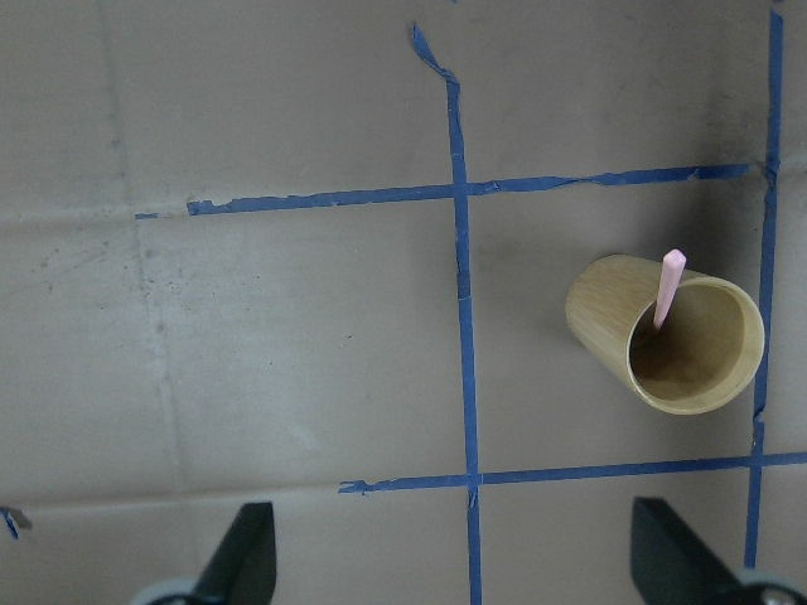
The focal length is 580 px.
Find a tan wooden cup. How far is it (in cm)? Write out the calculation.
Position in the image: (690, 368)
Endpoints: (567, 313), (759, 361)
Size in pixels = √((759 - 567)² + (361 - 313)²) = 198 px
Actual size ≈ 13.6 cm
Distance = focal length × actual size / size in pixels = 580 × 13.6 / 198 = 39.8 cm
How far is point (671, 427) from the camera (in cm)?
48.1
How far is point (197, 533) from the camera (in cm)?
50.0
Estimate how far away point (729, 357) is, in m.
0.356
